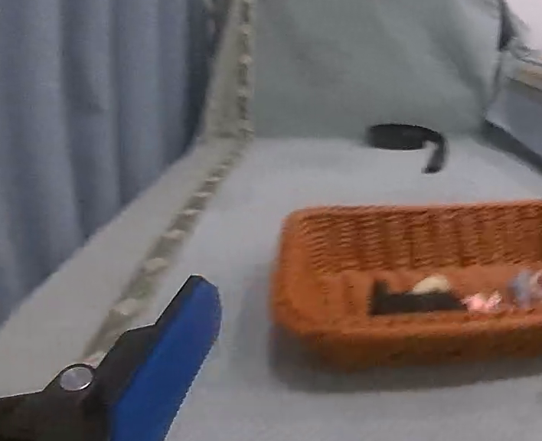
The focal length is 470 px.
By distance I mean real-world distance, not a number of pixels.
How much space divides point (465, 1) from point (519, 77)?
28.0 centimetres

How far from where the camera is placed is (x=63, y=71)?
2.246 ft

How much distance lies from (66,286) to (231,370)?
0.239 meters

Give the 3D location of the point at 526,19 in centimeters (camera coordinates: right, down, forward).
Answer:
(77.4, -62.0, 120.4)

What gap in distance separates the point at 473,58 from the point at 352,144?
16.46 inches

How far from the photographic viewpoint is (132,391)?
84mm

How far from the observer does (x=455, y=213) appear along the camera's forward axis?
0.424 m

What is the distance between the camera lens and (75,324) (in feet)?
1.322

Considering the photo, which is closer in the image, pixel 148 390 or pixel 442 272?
pixel 148 390

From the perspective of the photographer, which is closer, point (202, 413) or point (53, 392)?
point (53, 392)

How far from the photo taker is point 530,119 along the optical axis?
89.5 cm

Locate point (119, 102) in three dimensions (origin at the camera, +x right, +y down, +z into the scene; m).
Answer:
(-0.292, -0.205, 0.832)

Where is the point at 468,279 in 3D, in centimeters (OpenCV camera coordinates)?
(17.6, 5.7, 39.8)

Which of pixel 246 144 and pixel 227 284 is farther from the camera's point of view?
pixel 246 144

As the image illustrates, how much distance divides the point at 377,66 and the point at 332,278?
863 millimetres

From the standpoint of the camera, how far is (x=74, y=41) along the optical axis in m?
0.676

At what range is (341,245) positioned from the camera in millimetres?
441

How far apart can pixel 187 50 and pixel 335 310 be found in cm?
103.8

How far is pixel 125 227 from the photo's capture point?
24.64 inches

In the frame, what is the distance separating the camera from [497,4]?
110.2 centimetres

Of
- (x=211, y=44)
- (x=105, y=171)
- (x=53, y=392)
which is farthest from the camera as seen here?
(x=211, y=44)

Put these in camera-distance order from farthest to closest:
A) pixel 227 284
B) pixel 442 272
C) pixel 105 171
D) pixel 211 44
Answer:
pixel 211 44 → pixel 105 171 → pixel 227 284 → pixel 442 272

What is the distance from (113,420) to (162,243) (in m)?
0.490
